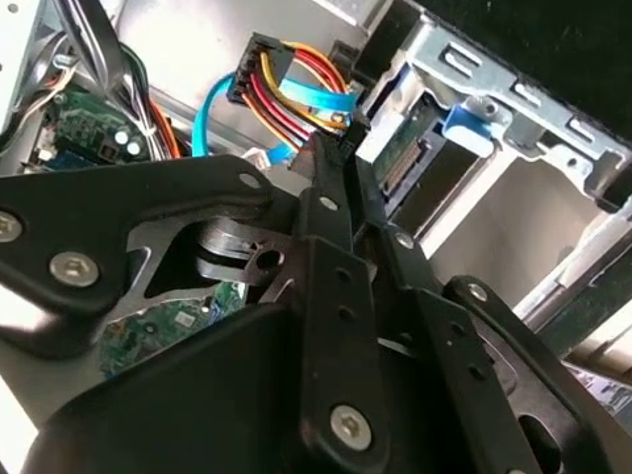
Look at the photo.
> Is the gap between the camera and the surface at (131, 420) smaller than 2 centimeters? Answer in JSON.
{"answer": false}
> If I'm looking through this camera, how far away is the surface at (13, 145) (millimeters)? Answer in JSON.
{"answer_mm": 328}
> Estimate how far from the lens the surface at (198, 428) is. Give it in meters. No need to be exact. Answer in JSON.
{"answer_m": 0.06}
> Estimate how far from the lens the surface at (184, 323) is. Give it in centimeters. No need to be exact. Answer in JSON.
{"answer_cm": 41}
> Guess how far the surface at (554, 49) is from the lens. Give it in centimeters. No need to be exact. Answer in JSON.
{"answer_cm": 14}
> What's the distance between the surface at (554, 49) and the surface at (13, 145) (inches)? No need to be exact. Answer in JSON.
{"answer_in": 13}
